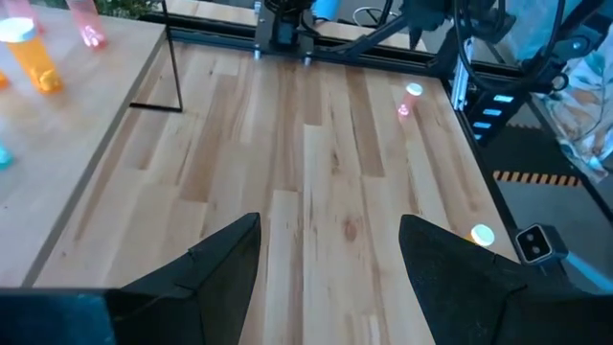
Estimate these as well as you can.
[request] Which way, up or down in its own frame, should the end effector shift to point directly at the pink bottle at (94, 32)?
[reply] Up.
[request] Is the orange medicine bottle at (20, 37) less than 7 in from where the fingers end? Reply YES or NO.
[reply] NO
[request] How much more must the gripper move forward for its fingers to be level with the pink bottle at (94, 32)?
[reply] 285 mm forward.
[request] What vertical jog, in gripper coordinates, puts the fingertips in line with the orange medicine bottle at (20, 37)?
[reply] 75 mm up.
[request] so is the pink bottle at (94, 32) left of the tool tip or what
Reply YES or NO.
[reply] YES
